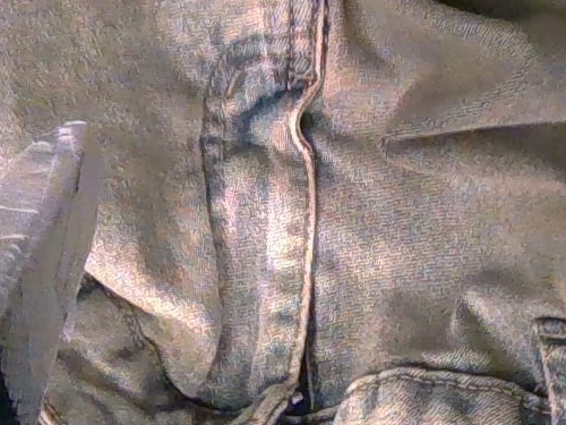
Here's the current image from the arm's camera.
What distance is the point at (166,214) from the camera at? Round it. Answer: 23 cm.
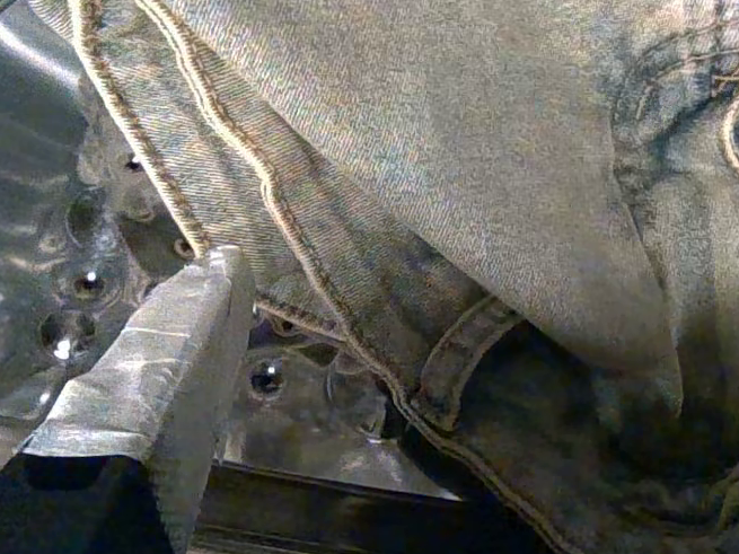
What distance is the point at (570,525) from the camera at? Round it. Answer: 17 cm.
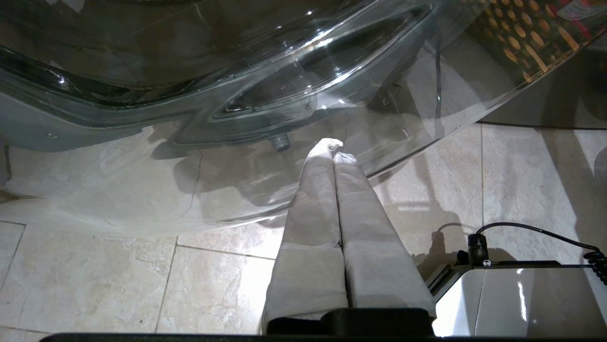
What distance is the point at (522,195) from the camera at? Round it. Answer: 74 cm.
